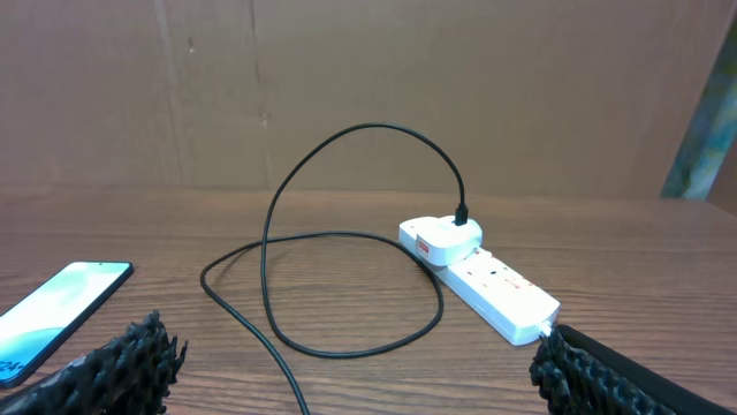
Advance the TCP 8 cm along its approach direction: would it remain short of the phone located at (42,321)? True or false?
True.
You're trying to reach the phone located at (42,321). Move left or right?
Left.
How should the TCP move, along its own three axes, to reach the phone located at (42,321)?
Left by 30.0 cm, down by 16.8 cm, forward by 19.4 cm.
